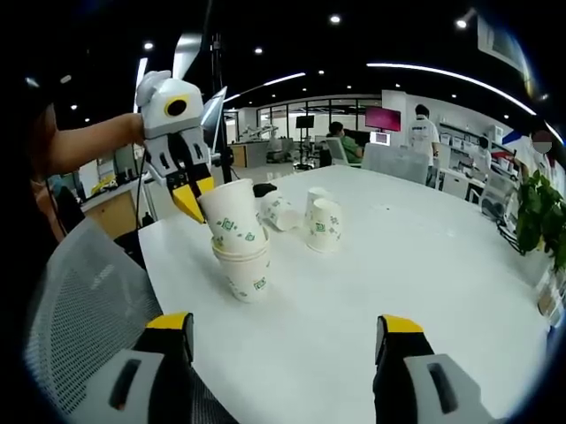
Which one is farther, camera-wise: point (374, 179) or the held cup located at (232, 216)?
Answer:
point (374, 179)
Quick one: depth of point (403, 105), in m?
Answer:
3.220
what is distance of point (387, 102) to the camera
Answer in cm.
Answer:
344.0
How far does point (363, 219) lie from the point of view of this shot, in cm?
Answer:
46.2
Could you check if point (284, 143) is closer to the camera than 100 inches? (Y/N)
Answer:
N
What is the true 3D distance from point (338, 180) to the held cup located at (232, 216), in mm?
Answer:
729
